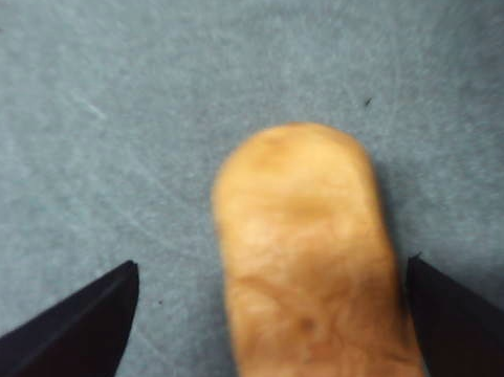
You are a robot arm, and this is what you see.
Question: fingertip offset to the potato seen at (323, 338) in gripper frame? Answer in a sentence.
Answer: That's 0.5 inches right, 0.5 inches down and 0.4 inches back.

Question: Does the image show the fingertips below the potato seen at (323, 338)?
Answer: No.

